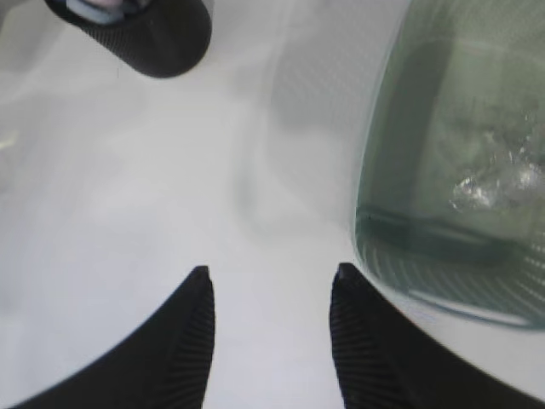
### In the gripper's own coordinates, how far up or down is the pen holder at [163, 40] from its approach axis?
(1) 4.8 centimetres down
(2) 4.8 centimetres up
2

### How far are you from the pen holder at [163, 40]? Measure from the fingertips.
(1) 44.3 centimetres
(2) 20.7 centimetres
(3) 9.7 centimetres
2

